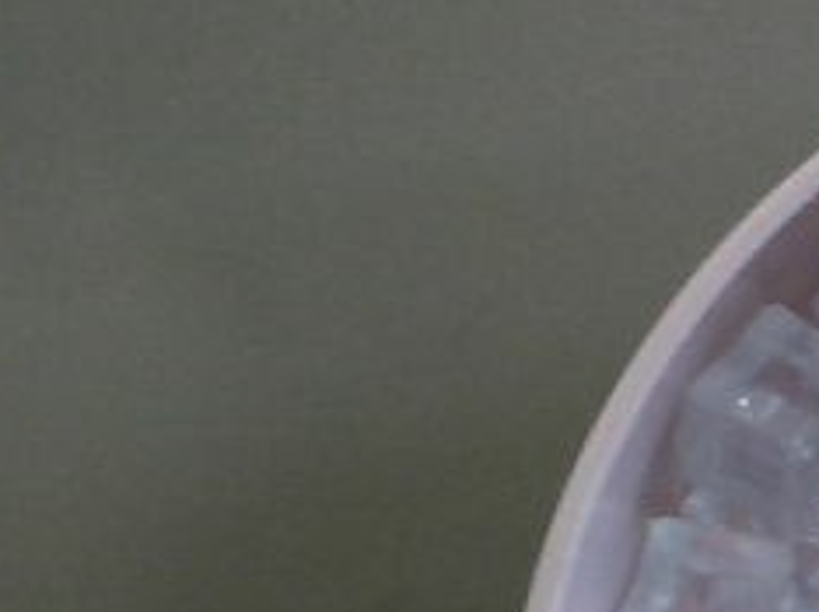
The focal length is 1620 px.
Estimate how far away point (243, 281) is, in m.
0.293
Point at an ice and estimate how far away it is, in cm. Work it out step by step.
Position in the image: (761, 442)
Edge pixels: (744, 525), (796, 318)
Span in pixels = √((796 − 744)² + (525 − 318)²) = 213 px
Real span ≈ 3.2 cm
Distance = focal length × real span / span in pixels = 1620 × 3.2 / 213 = 24.3 cm
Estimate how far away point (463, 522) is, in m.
0.291
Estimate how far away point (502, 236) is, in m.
0.294
